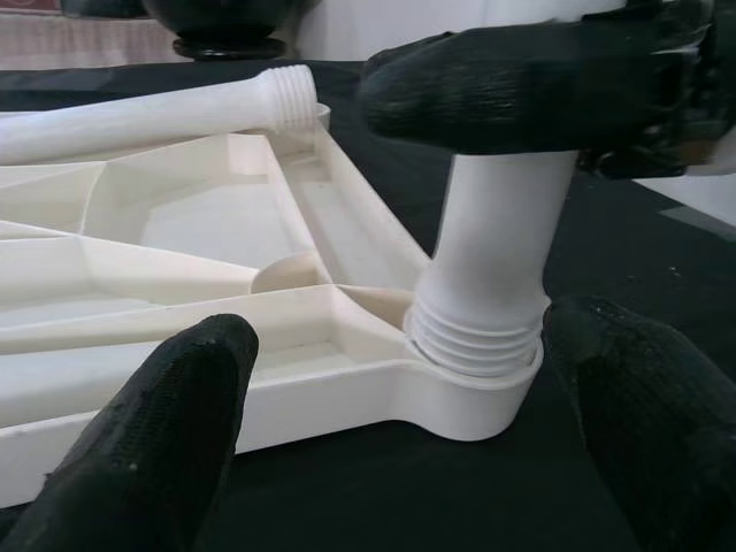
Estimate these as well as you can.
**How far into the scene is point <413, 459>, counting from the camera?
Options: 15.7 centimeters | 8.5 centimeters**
15.7 centimeters

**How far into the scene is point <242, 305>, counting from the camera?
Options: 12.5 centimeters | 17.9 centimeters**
17.9 centimeters

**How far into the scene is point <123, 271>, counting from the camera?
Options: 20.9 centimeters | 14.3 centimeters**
20.9 centimeters

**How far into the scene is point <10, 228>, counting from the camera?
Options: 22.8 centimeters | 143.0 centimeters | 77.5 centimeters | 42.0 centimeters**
22.8 centimeters

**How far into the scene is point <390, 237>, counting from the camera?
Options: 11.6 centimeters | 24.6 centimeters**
24.6 centimeters

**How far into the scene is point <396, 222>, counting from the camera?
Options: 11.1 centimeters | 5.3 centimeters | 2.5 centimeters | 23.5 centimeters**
23.5 centimeters

